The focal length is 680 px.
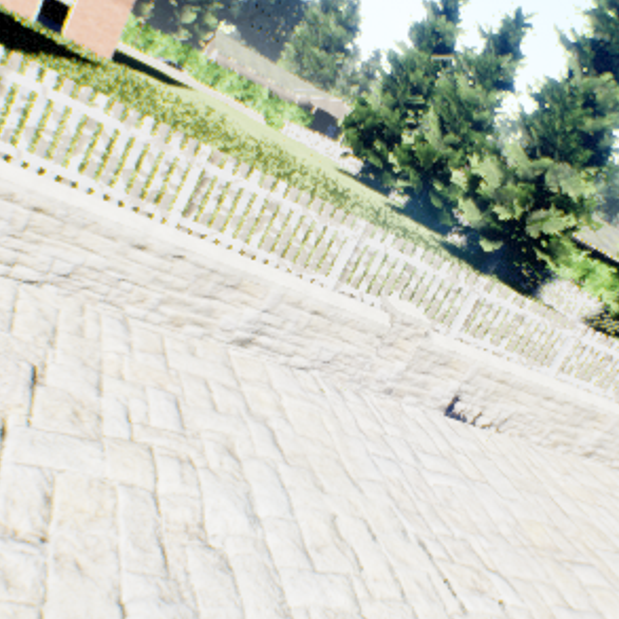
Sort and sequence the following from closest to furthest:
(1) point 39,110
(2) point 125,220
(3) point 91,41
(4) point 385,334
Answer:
1. (2) point 125,220
2. (4) point 385,334
3. (1) point 39,110
4. (3) point 91,41

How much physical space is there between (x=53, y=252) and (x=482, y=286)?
719 centimetres

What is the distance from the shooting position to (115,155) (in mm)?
8868

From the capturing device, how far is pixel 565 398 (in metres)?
7.95

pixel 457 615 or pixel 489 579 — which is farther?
pixel 489 579

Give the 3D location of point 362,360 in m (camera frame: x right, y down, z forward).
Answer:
(0.58, 0.53, 6.96)

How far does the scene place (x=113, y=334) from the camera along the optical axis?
5660 millimetres

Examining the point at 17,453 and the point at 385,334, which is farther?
the point at 385,334

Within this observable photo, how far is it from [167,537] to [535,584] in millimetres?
2885

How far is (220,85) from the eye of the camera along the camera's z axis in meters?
74.7

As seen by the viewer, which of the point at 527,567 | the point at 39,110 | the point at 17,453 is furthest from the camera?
the point at 39,110

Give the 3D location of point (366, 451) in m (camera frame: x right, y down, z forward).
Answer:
(0.52, 1.22, 5.77)

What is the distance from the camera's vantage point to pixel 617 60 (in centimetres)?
2317

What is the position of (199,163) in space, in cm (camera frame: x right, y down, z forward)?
(-135, -188, 907)

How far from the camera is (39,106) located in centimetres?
845

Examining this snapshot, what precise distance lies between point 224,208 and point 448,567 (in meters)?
6.16

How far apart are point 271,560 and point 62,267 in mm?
3155

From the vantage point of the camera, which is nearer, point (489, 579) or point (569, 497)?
point (489, 579)

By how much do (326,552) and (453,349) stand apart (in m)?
3.54

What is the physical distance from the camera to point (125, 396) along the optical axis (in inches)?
191

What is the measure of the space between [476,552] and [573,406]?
378cm

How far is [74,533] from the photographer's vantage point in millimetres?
3437

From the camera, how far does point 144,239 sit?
19.2ft
